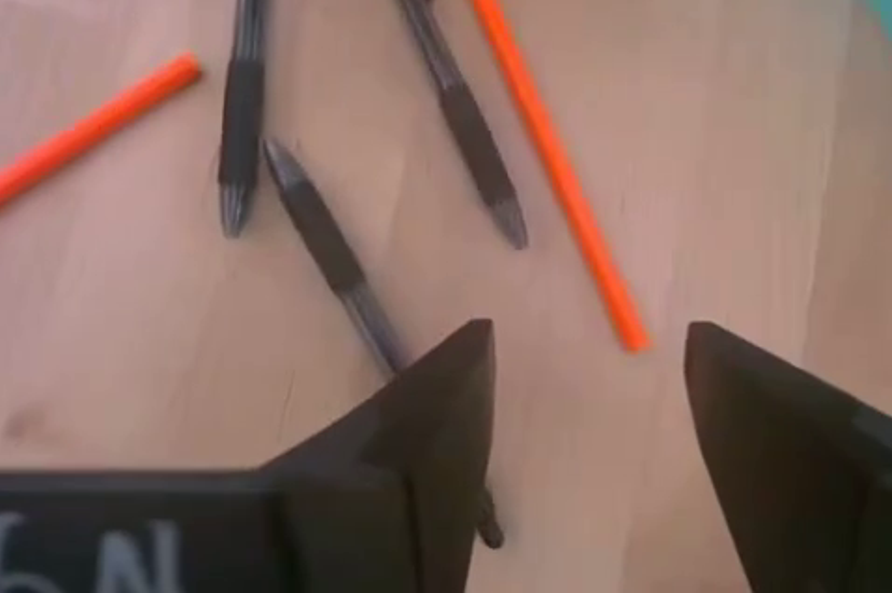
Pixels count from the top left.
Q1. Sighting down the gripper, is the slim black pen at (461, 99) within 3.1cm of that line? Answer yes or no.
A1. no

Q2. Quick one: lateral offset from the jaws to the orange pencil at (56, 151)? Roughly is fine.
A2. left by 15cm

Q3. Gripper-frame vertical error to the orange pencil at (56, 151)? Roughly is fine.
A3. up by 2cm

Q4. How far must I push the gripper forward so the fingertips line up with the orange pencil at (56, 151)? Roughly is fine.
A4. 8cm

Q5. Estimate how much forward motion is left before the fingertips come level with the slim black pen at (461, 99). Roughly is fine.
A5. 10cm

